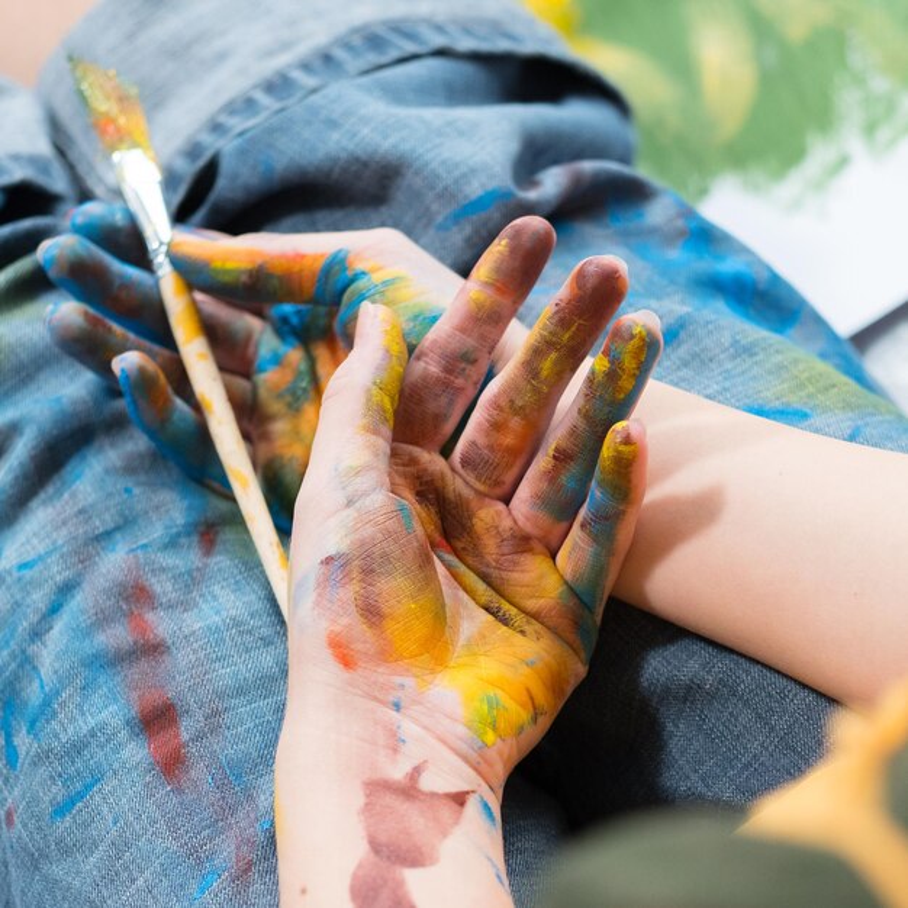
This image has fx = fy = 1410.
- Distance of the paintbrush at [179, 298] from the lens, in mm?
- ~416 mm
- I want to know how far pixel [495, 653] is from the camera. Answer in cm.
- ~34.4 cm
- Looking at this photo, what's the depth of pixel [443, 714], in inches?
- ~13.0 in
